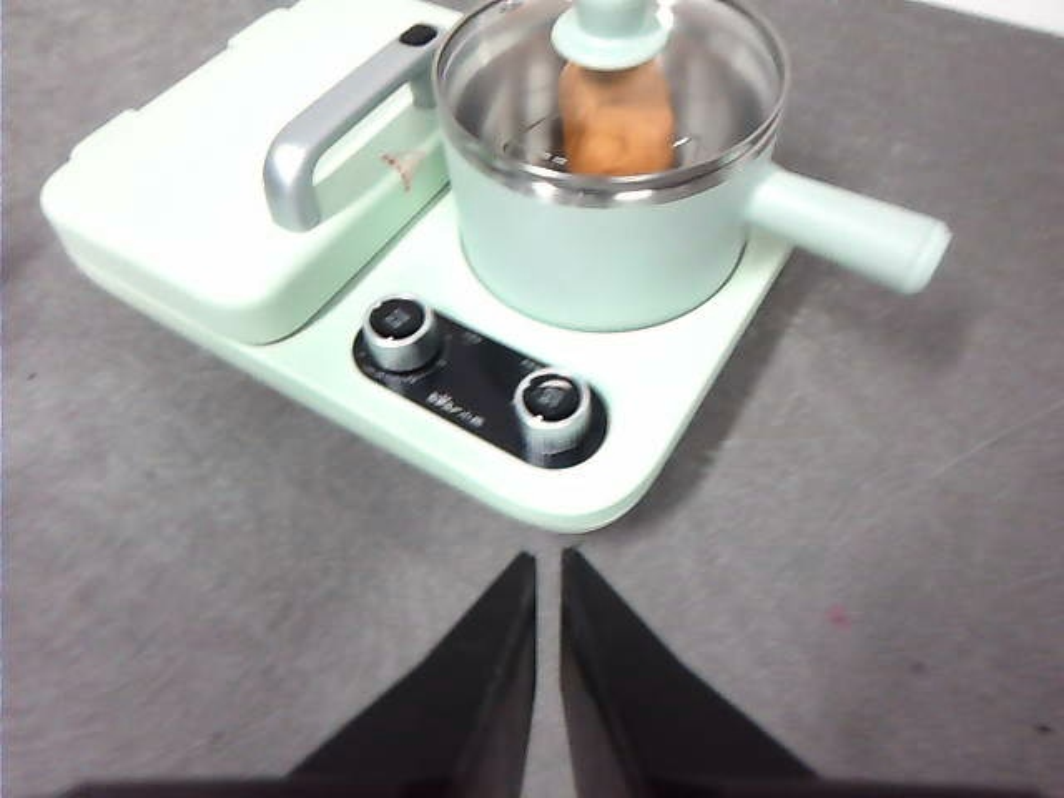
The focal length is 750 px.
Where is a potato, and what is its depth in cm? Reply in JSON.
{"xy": [615, 122], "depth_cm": 33.4}
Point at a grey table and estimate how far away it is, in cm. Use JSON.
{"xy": [201, 582], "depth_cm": 36.1}
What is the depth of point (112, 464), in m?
0.399
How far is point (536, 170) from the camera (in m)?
0.303
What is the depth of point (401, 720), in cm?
7.5
